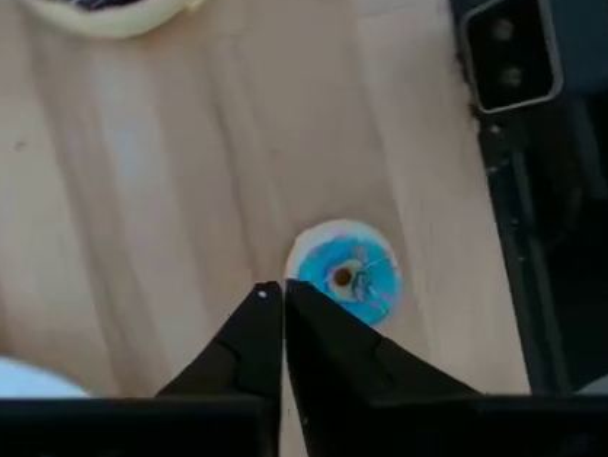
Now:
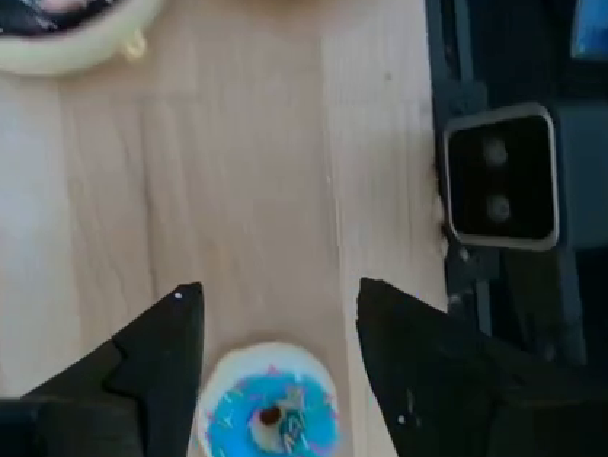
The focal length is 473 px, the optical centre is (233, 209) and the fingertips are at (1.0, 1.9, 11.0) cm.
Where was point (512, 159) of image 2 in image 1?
[516, 32]
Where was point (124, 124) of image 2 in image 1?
[195, 64]
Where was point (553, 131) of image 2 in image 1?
out of view
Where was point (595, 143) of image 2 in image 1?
[585, 2]
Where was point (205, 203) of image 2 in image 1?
[267, 119]
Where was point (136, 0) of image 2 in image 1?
out of view
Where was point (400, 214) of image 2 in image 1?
[432, 105]
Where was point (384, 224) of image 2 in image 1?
[419, 113]
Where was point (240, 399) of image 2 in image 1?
[316, 260]
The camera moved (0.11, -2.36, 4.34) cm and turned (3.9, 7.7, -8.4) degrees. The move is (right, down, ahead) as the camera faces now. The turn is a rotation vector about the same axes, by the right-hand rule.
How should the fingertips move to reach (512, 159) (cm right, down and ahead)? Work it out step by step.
Match in image 1: (516, 32)
Lens distortion: small
Corrected for the turn = (516, 32) rotated by (-3.9, -7.7, 8.4) degrees = (449, 113)
Parallax in x = 449 − 512 = -63 px
Pixels from centre = 449 − 233 = 216 px
Depth = (focal length × move right − pixels from centre × move ahead) ÷ parallax = (473 × 0.11 − 216 × 4.34) ÷ (-63) = (52.03 − 937.44) ÷ (-63) = -885.41 ÷ (-63) = 14.1 cm
Right of the camera = (x − centre x) × depth ÷ focal length = (512 − 233) × 14.1 ÷ 473 = 8.3 cm
Down from the camera = (y − centre y) × depth ÷ focal length = (159 − 209) × 14.1 ÷ 473 = -1.5 cm
Offset = (right, down, depth) − fingertips = (8.3, -1.5, 14.1) − (1.0, 1.9, 11.0) = (7.3, -3.4, 3.1) cm
Would the fingertips close on that exact spot? no
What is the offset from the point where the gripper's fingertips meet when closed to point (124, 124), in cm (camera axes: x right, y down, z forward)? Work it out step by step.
Match in image 1: (195, 64)
Lens distortion: small
Corrected for the turn = (195, 64) rotated by (-3.9, -7.7, 8.4) degrees = (151, 88)
Parallax in y = 88 − 124 = -36 px
Pixels from centre = 88 − 209 = -121 px
Depth = (focal length × move down − pixels from centre × move ahead) ÷ parallax = (473 × (-2.36) − (-121) × 4.34) ÷ (-36) = (-1116.28 − (-525.14)) ÷ (-36) = -591.14 ÷ (-36) = 16.4 cm
Right of the camera = (x − centre x) × depth ÷ focal length = (124 − 233) × 16.4 ÷ 473 = -3.8 cm
Down from the camera = (y − centre y) × depth ÷ focal length = (124 − 209) × 16.4 ÷ 473 = -2.9 cm
Offset = (right, down, depth) − fingertips = (-3.8, -2.9, 16.4) − (1.0, 1.9, 11.0) = (-4.8, -4.8, 5.4) cm
Would the fingertips close on that exact spot? no
